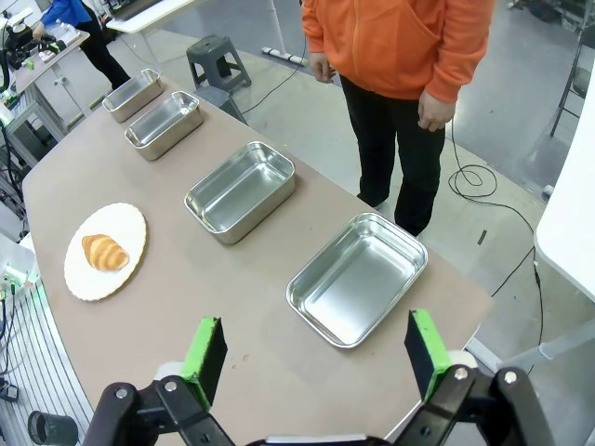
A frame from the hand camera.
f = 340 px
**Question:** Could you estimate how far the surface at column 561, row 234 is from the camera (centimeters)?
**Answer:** 46.6 cm.

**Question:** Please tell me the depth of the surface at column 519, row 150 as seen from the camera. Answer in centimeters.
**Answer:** 159.5 cm.

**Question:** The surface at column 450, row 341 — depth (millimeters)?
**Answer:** 419 mm.

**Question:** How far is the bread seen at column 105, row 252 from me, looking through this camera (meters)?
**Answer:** 0.562 m.

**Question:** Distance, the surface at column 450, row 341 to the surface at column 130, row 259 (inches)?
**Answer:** 22.2 in.

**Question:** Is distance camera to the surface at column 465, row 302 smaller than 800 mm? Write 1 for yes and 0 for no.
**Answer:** 1

